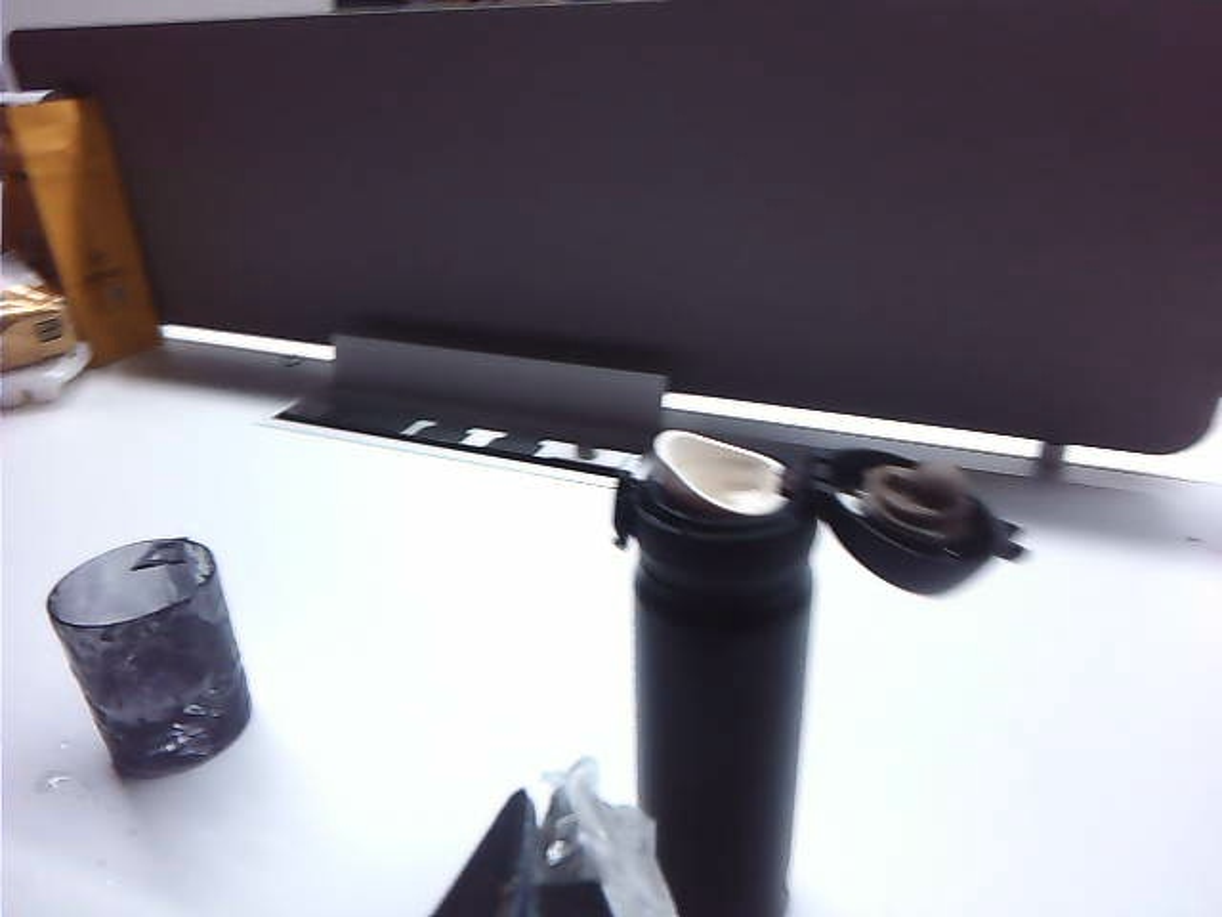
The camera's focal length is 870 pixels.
If you measured from the camera, would the thermos or the cup be closer? Format: JSON
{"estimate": "thermos"}
what length is the cup
[m] Roughly is fine. Format: JSON
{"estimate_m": 0.12}
Between the thermos near (x=722, y=688) and the cup near (x=149, y=654), what's the distance in m? Roughly is fine. Format: JSON
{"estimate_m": 0.29}
